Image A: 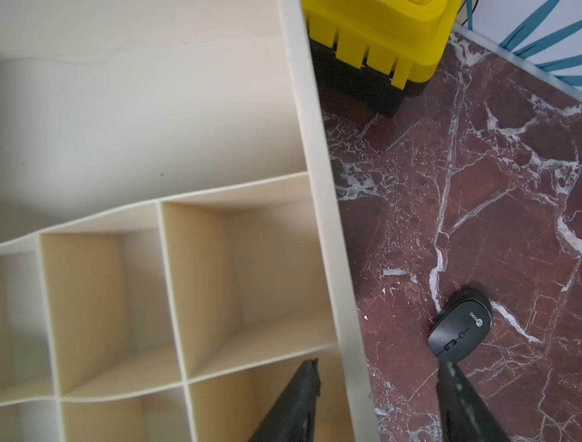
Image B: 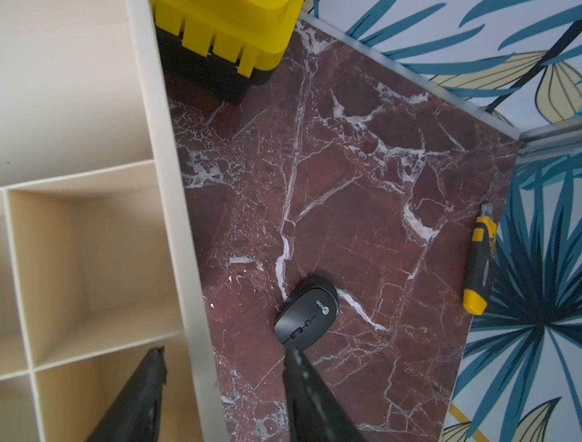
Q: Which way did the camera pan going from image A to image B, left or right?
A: right
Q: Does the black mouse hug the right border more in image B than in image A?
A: no
